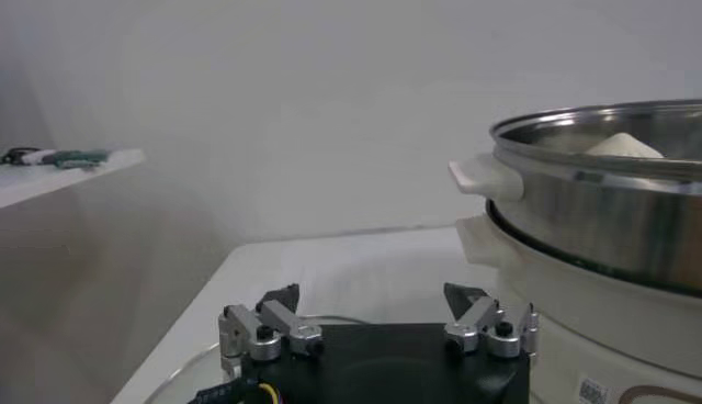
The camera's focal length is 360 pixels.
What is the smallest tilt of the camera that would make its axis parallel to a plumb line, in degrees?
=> 71 degrees.
